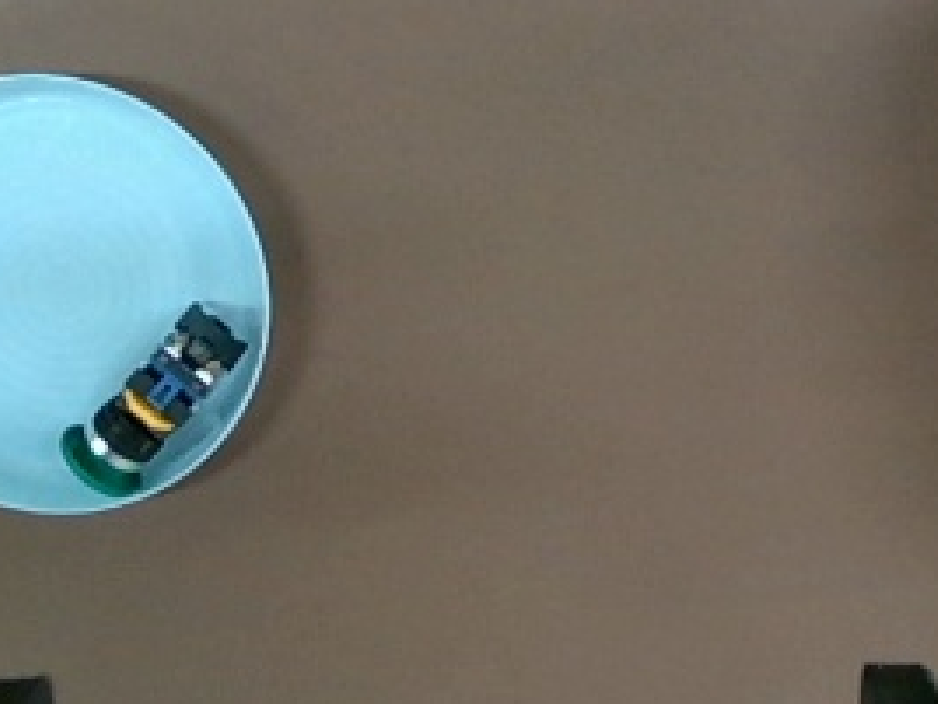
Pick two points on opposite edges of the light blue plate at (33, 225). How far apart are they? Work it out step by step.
Actual size ~ 18.4 cm
Edges: (47, 75), (47, 513)
Size in the image = 513 - 75 = 438 px
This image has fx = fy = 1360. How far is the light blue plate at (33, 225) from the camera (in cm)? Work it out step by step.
Depth = focal length * actual size / size in the image = 1360 * 18.4 / 438 = 57.1 cm
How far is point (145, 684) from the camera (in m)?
0.598
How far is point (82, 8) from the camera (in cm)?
55.3
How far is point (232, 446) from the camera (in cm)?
58.0
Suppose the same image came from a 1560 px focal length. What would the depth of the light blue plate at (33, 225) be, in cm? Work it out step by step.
Depth = focal length * actual size / size in the image = 1560 * 18.4 / 438 = 65.5 cm
